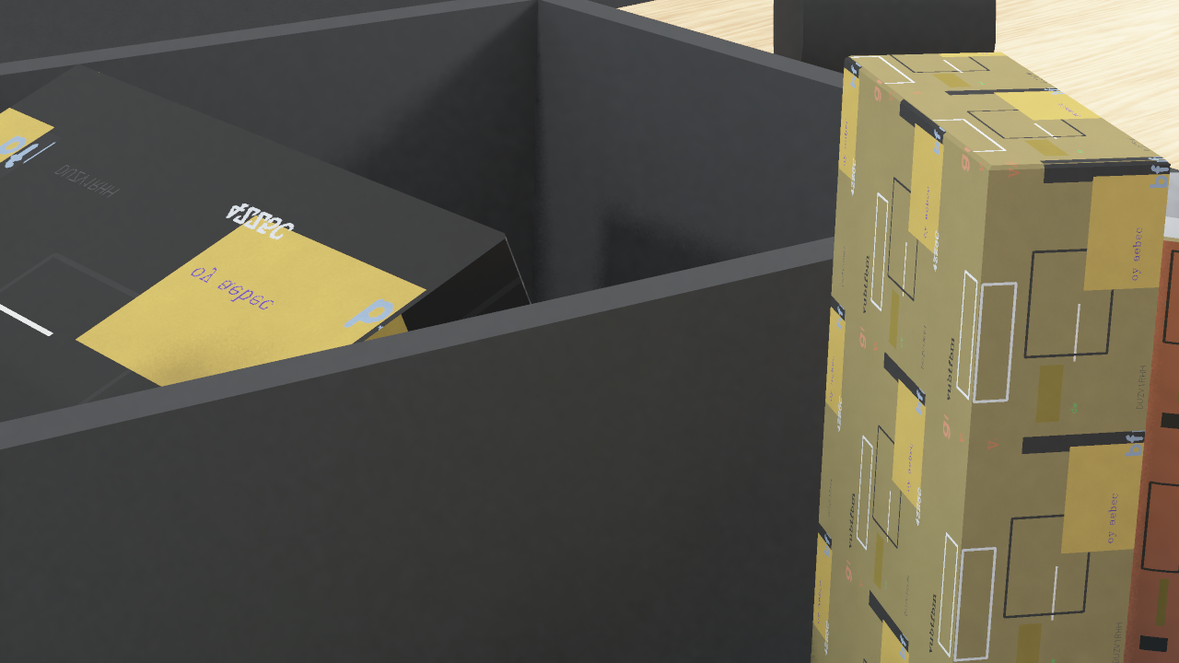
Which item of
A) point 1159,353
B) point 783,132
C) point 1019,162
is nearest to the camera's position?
point 1019,162

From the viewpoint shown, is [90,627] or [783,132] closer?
[90,627]

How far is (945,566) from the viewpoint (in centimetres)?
58.9

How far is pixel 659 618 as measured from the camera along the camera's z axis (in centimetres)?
70.7

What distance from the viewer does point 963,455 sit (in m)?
0.575

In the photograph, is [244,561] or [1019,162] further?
[244,561]

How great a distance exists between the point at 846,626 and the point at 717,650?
7.1 cm

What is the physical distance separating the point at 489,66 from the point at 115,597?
0.425 m

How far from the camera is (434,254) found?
69.8cm

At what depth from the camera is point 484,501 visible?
660mm

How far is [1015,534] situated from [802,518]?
0.505 feet

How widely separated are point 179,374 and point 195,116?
0.133m

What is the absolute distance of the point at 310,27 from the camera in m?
0.947

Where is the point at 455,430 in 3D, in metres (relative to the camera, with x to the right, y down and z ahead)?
(-0.031, 0.023, 0.648)

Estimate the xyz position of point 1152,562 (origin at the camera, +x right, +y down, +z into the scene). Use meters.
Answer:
(0.146, 0.060, 0.729)

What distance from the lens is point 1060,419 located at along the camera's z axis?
574 mm

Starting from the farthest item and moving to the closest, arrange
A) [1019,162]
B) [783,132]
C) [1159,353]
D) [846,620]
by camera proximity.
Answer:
[783,132]
[1159,353]
[846,620]
[1019,162]

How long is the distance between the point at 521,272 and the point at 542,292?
0.010 metres

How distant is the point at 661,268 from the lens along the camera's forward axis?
971 mm

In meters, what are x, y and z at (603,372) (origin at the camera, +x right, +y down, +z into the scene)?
(0.003, 0.010, 0.673)

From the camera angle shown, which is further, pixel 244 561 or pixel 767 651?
pixel 767 651

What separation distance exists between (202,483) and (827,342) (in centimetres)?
18.5

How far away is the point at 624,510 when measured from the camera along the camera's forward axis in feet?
2.261
